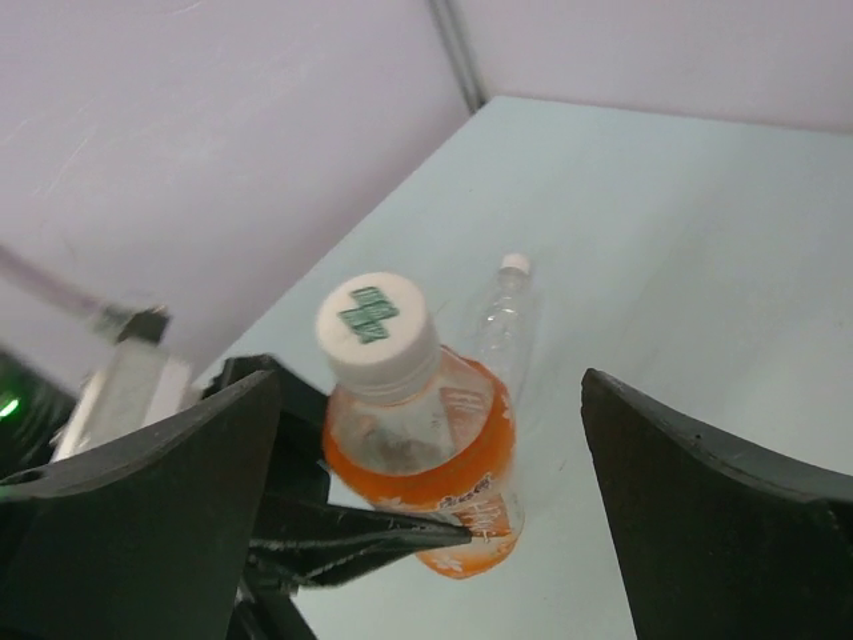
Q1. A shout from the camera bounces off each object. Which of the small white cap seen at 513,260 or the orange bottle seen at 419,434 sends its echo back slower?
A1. the small white cap

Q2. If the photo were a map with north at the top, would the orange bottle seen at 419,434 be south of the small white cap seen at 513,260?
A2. yes

